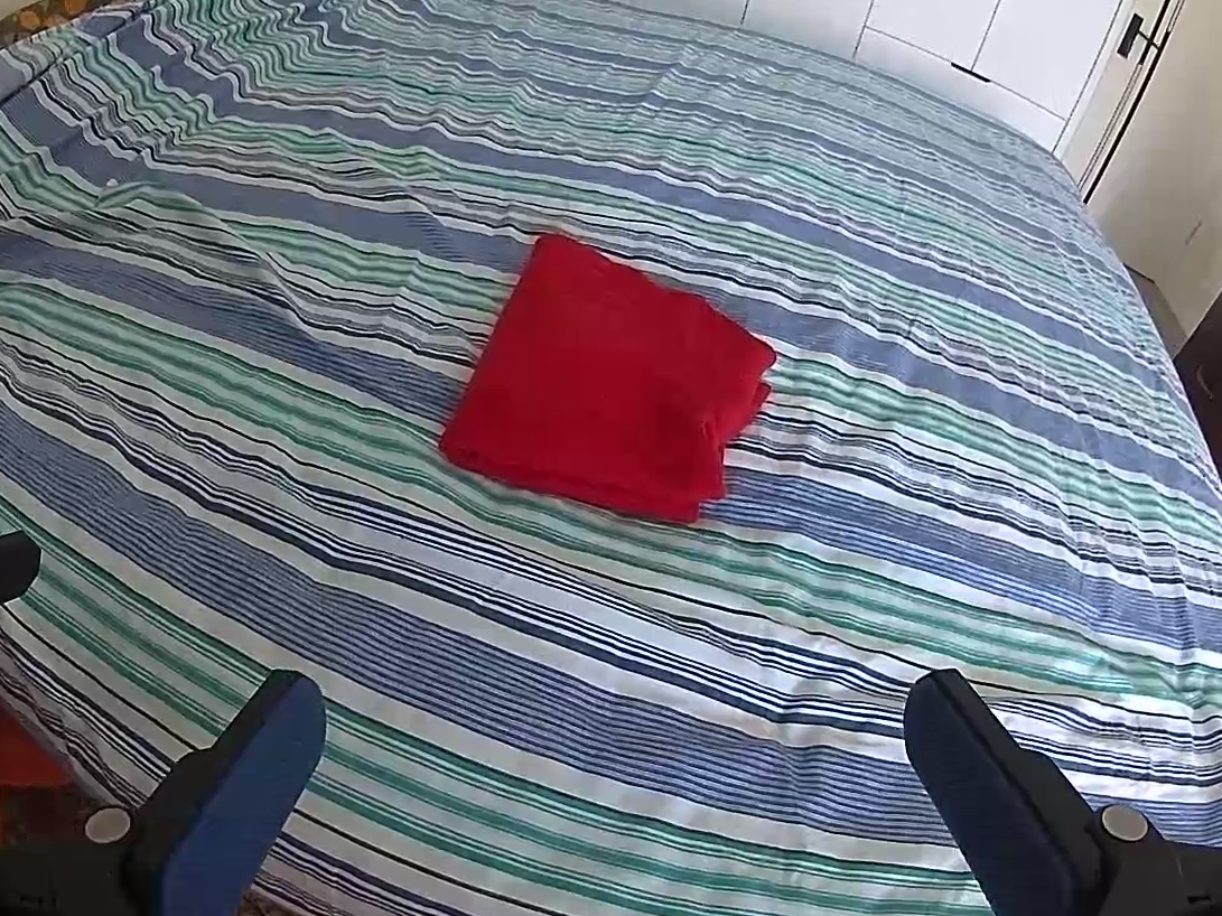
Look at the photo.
Query: I need the width of the red garment near 609,391. In cm, please.
Result: It's about 18.8 centimeters across.
Query: Give me the range from the camera to the striped bedspread near 193,264. In cm, please.
Result: The depth is 53.2 centimeters.
Query: How far back from the lens is the red garment near 609,391, in cm?
Result: 49.4 centimeters, roughly.
